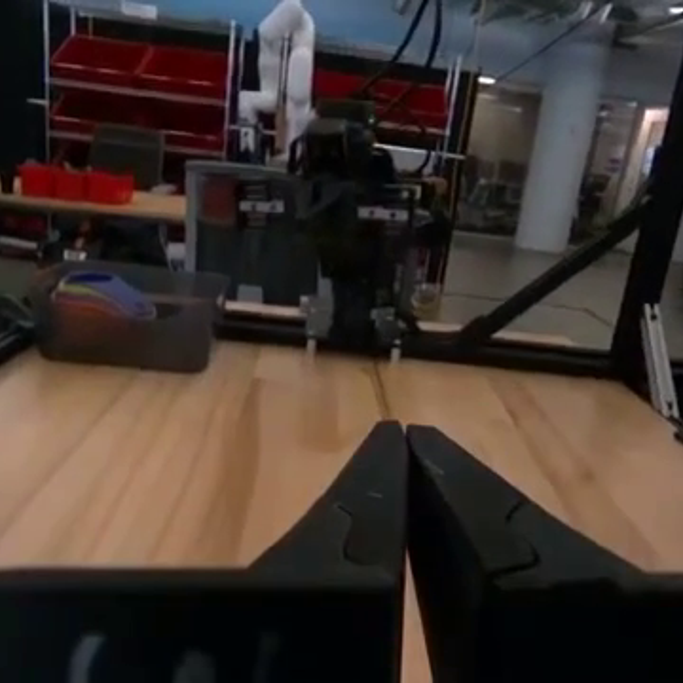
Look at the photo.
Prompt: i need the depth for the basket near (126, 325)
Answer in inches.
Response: 24.4 in

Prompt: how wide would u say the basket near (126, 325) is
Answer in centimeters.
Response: 19.3 cm

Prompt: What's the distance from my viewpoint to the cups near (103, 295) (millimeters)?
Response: 620 mm

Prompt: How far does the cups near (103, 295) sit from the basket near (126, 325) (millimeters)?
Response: 39 mm

